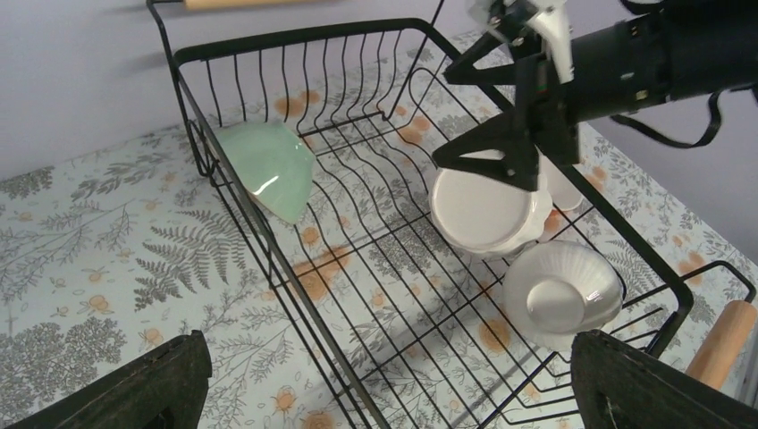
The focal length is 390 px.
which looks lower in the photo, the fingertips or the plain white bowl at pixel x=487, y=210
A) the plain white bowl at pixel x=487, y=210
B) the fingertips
B

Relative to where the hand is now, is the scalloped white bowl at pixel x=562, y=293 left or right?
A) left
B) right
B

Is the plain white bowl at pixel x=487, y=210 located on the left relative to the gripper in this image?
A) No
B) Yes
A

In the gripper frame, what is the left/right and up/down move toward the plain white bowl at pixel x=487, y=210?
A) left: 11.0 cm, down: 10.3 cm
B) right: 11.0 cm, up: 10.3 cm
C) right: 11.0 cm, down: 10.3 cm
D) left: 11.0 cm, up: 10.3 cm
C

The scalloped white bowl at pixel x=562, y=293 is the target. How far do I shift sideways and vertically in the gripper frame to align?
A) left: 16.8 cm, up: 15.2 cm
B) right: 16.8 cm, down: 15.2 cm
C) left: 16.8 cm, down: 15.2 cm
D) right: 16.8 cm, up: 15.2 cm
B

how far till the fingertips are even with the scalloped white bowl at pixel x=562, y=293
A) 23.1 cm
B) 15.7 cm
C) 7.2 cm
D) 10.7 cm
A

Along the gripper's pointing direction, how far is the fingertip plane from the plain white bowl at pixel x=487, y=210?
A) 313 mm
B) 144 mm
A

